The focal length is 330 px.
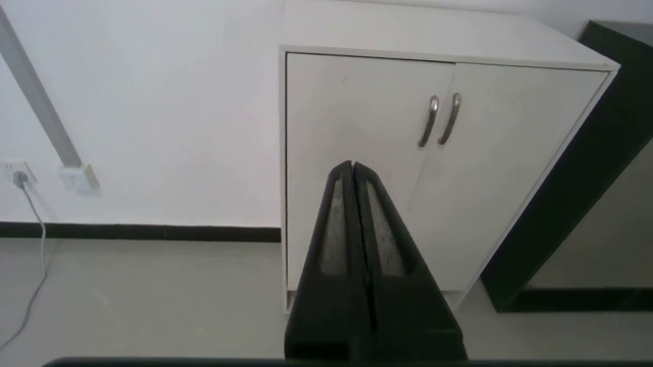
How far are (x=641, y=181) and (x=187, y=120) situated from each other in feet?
3.227

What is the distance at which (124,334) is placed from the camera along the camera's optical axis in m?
0.864

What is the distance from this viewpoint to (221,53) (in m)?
0.708

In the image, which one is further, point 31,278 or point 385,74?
point 31,278

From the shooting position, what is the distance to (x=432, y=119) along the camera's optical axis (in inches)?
19.74

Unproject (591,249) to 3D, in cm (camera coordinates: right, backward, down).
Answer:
(65.4, -80.9, 15.4)

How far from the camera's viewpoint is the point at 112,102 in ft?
2.519

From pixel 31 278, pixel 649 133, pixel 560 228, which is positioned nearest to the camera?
pixel 649 133

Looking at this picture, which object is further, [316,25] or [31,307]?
[31,307]

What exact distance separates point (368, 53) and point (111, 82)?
0.607 metres

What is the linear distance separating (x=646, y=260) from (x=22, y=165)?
5.437 ft

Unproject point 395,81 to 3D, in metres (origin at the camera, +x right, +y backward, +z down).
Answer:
(0.101, -0.471, -0.149)

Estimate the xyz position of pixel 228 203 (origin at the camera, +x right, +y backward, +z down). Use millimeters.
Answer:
(-282, -990, 50)

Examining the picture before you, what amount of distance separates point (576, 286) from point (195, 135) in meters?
1.117

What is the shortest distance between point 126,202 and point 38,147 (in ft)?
0.791

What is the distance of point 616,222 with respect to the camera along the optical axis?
2.451 feet

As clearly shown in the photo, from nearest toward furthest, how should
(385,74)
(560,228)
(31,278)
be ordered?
1. (385,74)
2. (560,228)
3. (31,278)

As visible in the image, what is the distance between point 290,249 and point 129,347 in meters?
0.522

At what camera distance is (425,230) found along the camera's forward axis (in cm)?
71.0

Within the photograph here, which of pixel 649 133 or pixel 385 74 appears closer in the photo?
pixel 385 74

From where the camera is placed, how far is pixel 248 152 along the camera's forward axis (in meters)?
0.872

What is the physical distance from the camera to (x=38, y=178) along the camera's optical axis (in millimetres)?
905

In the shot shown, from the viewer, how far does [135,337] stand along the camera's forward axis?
2.828 ft
